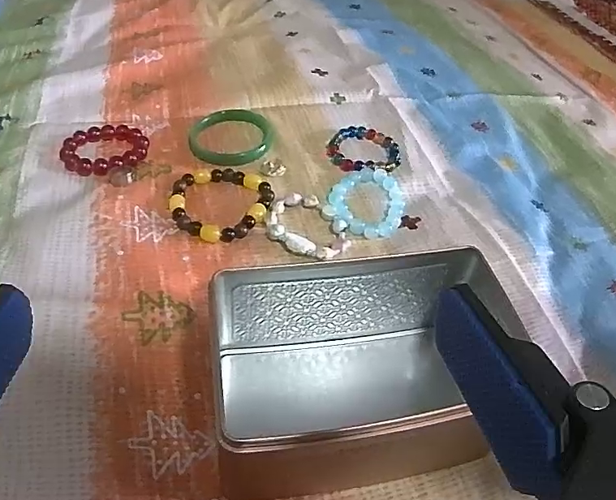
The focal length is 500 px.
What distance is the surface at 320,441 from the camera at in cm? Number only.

18.2

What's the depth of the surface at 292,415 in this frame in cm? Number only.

25.6

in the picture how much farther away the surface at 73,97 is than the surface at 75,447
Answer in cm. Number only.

22.4

